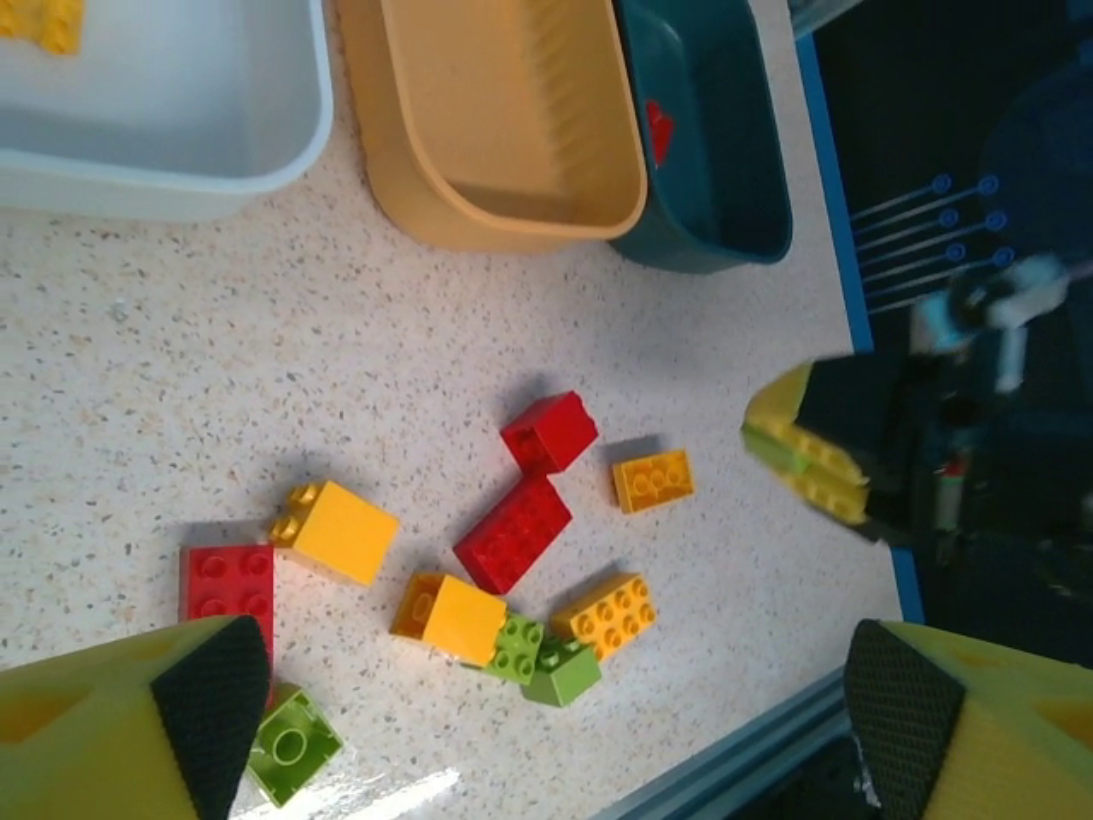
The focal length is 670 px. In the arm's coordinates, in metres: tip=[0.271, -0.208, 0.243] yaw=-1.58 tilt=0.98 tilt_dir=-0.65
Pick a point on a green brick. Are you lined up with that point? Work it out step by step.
Green brick: pixel (298, 742)
Going straight down, the gripper lands at: (182, 605)
Error right in the picture ~ 0.047 m
Error up in the picture ~ -0.054 m
Picture right, in the arm's axes = (cos(yaw), sin(yaw)) = (cos(-1.58), sin(-1.58)) = (-0.009, -1.000)
Picture up, in the arm's axes = (-sin(yaw), cos(yaw)) = (1.000, -0.009)
Move = error right * picture right + error up * picture up = 0.047 * (-0.009, -1.000) + (-0.054) * (1.000, -0.009) = (-0.054, -0.047) m
Target = tip + move = (0.271, -0.208) + (-0.054, -0.047) = (0.217, -0.255) m
Distance to move = sqrt((-0.054)**2 + (-0.047)**2) = 0.072 m
Lined up (within 0.02 m)? 0.072 >= 0.02, so no
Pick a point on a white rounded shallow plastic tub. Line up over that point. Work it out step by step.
White rounded shallow plastic tub: pixel (192, 106)
Going straight down, the gripper lands at: (182, 605)
Error right in the picture ~ -0.023 m
Error up in the picture ~ 0.214 m
Picture right, in the arm's axes = (cos(yaw), sin(yaw)) = (cos(-1.58), sin(-1.58)) = (-0.009, -1.000)
Picture up, in the arm's axes = (-sin(yaw), cos(yaw)) = (1.000, -0.009)
Move = error right * picture right + error up * picture up = -0.023 * (-0.009, -1.000) + 0.214 * (1.000, -0.009) = (0.214, 0.021) m
Target = tip + move = (0.271, -0.208) + (0.214, 0.021) = (0.485, -0.187) m
Distance to move = sqrt(0.214**2 + 0.021**2) = 0.215 m
Lined up before the move (within 0.02 m)? 0.215 >= 0.02, so no
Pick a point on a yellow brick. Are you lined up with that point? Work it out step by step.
Yellow brick: pixel (332, 528)
Going straight down, the gripper lands at: (182, 605)
Error right in the picture ~ 0.049 m
Error up in the picture ~ 0.030 m
Picture right, in the arm's axes = (cos(yaw), sin(yaw)) = (cos(-1.58), sin(-1.58)) = (-0.009, -1.000)
Picture up, in the arm's axes = (-sin(yaw), cos(yaw)) = (1.000, -0.009)
Move = error right * picture right + error up * picture up = 0.049 * (-0.009, -1.000) + 0.030 * (1.000, -0.009) = (0.030, -0.049) m
Target = tip + move = (0.271, -0.208) + (0.030, -0.049) = (0.301, -0.257) m
Distance to move = sqrt(0.030**2 + (-0.049)**2) = 0.057 m
Lined up (within 0.02 m)? 0.057 >= 0.02, so no
